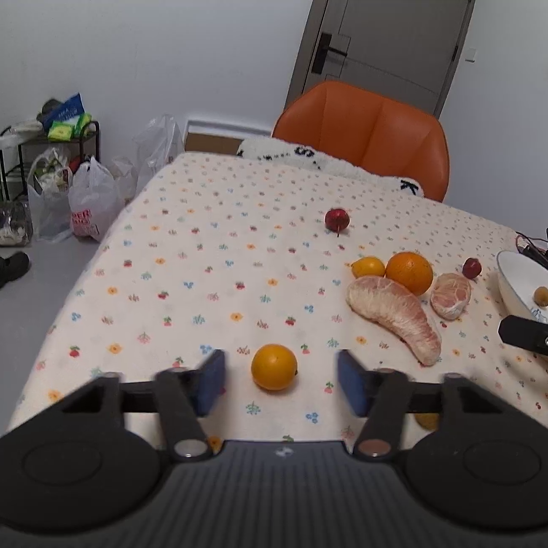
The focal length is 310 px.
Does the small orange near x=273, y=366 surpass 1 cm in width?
yes

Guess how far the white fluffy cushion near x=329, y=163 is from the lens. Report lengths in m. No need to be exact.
0.73 m

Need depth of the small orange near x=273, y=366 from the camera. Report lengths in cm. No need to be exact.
16 cm

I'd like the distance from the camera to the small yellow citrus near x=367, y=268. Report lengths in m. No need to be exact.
0.26 m

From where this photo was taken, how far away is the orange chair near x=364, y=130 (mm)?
779 mm

